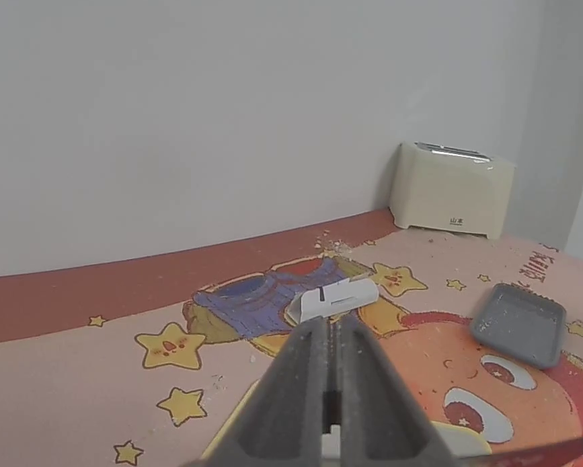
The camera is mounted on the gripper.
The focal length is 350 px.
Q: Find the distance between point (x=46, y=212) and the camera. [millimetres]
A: 358 millimetres
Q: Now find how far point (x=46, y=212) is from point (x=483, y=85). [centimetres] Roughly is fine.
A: 104 centimetres
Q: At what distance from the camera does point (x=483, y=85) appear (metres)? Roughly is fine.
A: 0.85 metres
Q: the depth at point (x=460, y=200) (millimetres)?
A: 631 millimetres
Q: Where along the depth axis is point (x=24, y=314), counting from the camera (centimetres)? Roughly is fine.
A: 31 centimetres
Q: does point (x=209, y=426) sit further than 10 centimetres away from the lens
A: yes
